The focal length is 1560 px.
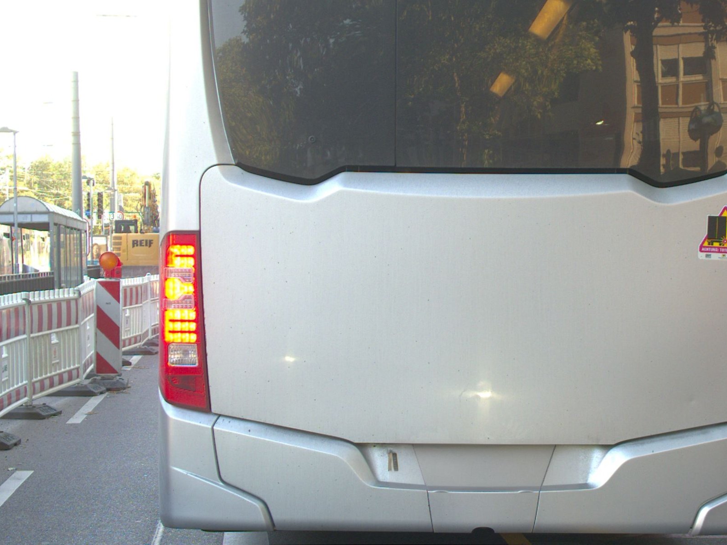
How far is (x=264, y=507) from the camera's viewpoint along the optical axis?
587 cm

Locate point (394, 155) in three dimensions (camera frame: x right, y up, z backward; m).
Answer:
(0.12, 0.44, -5.86)

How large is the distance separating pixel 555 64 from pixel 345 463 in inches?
66.6

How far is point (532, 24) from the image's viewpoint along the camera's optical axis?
582 centimetres

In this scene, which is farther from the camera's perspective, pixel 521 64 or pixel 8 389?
pixel 8 389

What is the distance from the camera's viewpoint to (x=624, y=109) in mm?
5798

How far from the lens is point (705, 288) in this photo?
580 centimetres

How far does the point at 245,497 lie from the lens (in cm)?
585

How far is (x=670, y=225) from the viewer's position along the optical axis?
5.85 metres

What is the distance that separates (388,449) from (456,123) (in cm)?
125

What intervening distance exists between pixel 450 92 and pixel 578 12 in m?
0.58

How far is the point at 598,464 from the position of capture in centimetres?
589

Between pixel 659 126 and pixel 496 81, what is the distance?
24.9 inches

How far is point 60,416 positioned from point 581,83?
9098mm

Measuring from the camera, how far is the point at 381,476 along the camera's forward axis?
5852 mm

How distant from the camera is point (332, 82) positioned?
579cm

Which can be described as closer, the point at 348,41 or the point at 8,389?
the point at 348,41

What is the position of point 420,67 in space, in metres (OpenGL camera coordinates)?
(0.22, 0.77, -5.89)

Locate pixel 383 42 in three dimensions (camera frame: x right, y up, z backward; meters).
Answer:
(0.07, 0.86, -5.83)

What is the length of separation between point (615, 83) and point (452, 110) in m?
0.62

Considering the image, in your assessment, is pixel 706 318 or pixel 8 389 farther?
pixel 8 389
